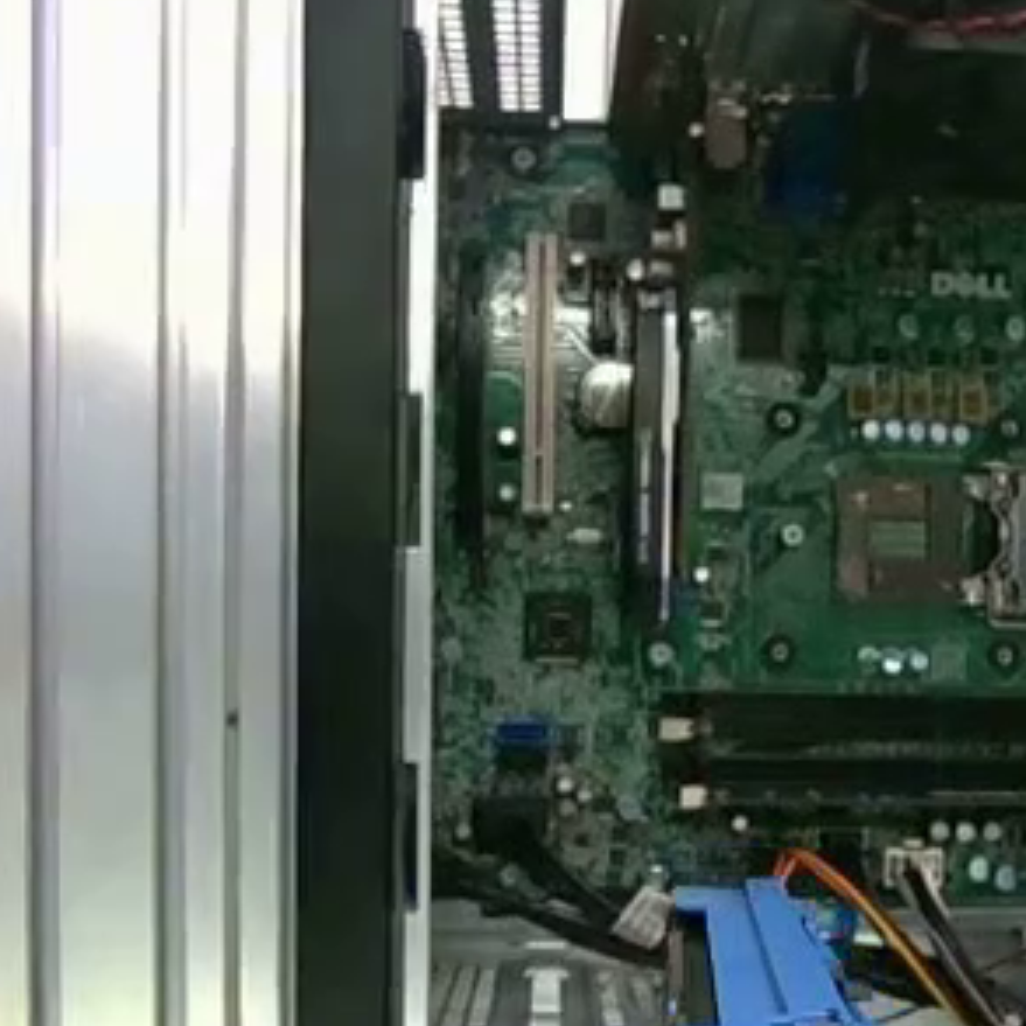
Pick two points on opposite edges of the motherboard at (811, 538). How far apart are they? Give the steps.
True size ≈ 20.5 cm
Edges: (805, 846), (818, 212)
Size in pixels = √((818 − 805)² + (846 − 212)²) = 634 px
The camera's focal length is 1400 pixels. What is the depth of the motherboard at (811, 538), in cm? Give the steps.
Depth = focal length × true size / size in pixels = 1400 × 20.5 / 634 = 45.3 cm
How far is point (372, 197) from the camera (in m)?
0.280
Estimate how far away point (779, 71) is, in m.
0.395
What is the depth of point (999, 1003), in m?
0.408
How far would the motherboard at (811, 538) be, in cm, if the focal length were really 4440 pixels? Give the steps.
Depth = focal length × true size / size in pixels = 4440 × 20.5 / 634 = 143.6 cm
